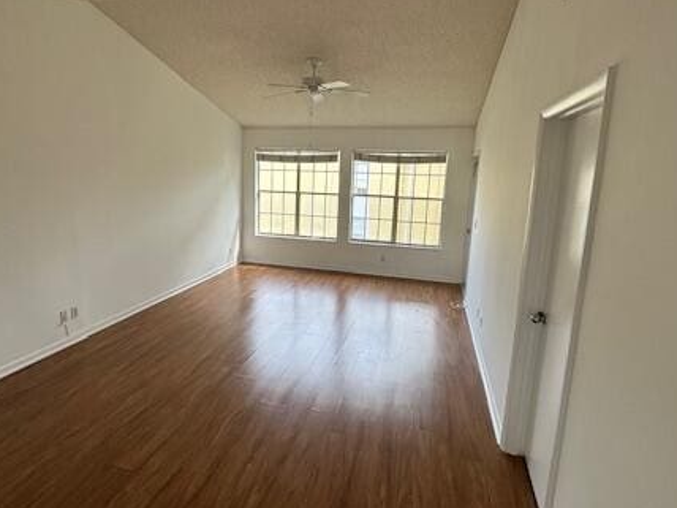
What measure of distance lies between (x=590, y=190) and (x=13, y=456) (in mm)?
3207

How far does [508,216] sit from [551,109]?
1.03 m

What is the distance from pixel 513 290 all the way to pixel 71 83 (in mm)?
4019

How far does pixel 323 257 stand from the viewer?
286 inches

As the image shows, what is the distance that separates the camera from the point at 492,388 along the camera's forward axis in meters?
3.00

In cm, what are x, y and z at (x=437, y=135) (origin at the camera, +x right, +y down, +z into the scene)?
(157, -192, 643)

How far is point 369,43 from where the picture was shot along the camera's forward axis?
155 inches

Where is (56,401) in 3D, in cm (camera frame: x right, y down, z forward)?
(-202, 105, 277)

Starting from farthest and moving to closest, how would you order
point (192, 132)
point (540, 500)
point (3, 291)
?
point (192, 132), point (3, 291), point (540, 500)

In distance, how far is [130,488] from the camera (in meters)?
2.06

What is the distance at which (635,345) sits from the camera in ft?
3.73

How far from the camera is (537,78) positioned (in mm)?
2328

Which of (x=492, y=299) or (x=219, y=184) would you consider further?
(x=219, y=184)

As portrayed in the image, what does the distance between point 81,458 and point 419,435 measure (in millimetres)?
2040

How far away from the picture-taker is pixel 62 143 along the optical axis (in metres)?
3.41

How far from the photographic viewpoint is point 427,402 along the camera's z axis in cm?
305

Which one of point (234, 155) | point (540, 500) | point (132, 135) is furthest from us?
point (234, 155)

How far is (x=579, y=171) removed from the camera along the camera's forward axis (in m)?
1.83

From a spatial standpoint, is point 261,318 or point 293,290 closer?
point 261,318

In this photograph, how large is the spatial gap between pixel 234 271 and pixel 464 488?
17.7 feet

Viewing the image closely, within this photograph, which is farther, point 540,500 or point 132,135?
point 132,135

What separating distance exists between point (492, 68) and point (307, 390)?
12.5 feet

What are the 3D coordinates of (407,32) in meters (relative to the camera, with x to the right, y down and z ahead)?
(0.64, -2.09, 3.71)
